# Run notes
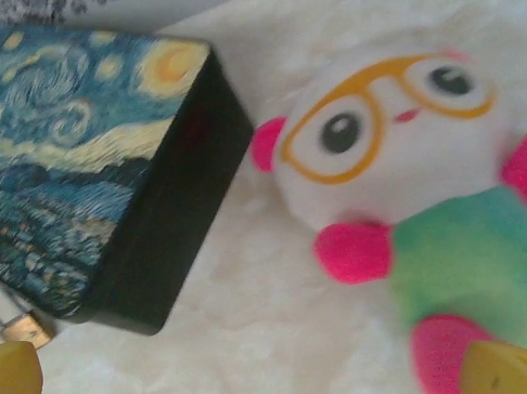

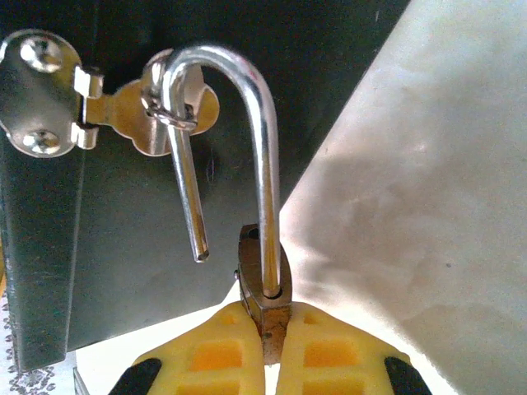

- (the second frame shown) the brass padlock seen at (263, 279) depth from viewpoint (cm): 8.2
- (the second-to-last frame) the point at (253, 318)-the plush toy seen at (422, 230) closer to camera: plush toy seen at (422, 230)
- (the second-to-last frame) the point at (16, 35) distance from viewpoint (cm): 32.6
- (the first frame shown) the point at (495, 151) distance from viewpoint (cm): 20.5
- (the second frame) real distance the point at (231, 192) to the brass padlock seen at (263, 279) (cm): 3.5
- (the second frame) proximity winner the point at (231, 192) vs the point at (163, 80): point at (163, 80)
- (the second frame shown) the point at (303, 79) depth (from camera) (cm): 8.7
